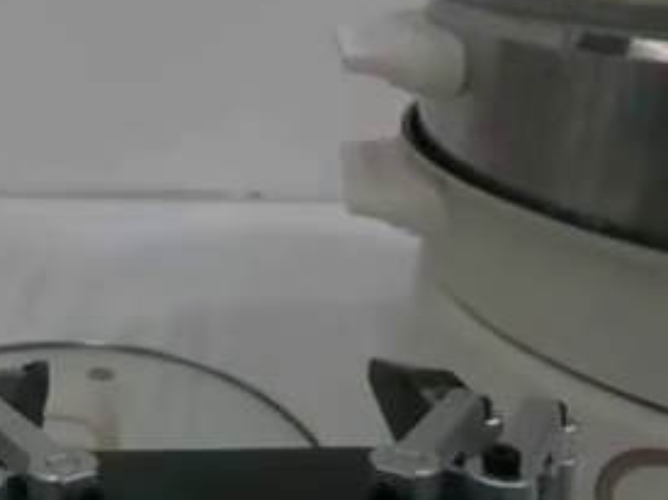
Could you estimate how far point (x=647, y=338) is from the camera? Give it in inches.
11.1 in
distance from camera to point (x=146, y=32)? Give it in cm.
61.8 cm
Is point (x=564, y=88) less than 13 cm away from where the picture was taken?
No
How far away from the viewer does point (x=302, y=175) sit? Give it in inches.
26.8 in
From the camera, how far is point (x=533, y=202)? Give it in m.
0.290 m
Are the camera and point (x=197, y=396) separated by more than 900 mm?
No
